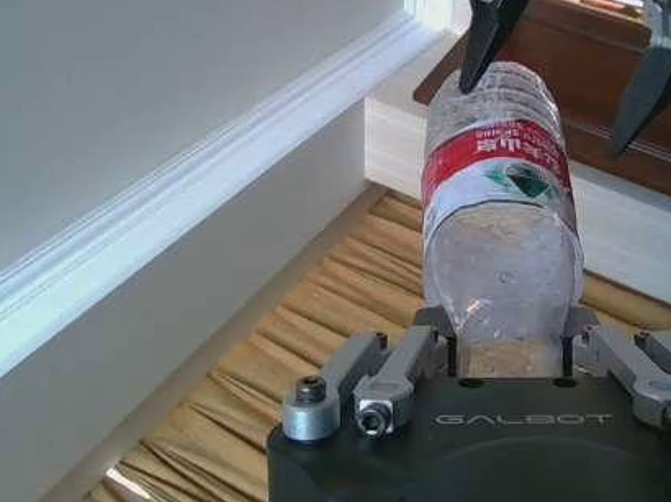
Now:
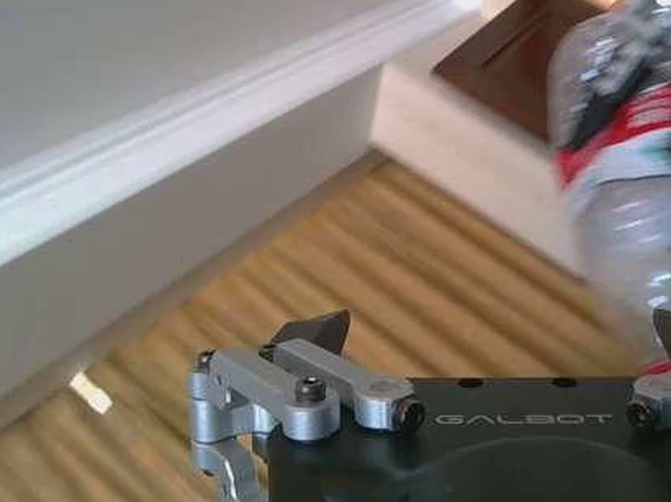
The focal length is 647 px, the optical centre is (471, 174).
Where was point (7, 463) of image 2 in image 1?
out of view
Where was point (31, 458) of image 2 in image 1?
out of view
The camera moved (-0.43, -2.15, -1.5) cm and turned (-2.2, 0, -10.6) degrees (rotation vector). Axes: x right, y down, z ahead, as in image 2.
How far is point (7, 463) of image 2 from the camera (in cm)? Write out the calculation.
Same point in image 1: out of view, so can't triangulate
Depth ≈ 147.6 cm
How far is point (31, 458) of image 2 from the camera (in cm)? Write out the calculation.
Same point in image 1: out of view, so can't triangulate
Depth ≈ 149.2 cm
